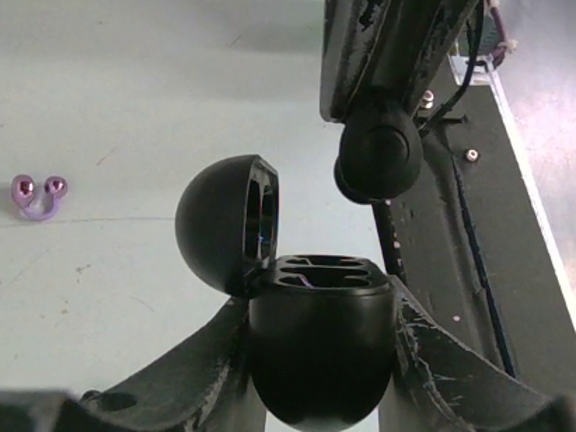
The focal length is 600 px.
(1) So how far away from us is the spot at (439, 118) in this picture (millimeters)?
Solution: 446 millimeters
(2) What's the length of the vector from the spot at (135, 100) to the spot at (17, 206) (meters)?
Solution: 0.102 meters
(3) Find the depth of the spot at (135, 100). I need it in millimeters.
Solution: 405 millimeters
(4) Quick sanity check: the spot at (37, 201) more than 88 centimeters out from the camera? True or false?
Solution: false
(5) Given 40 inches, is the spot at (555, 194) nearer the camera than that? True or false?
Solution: true
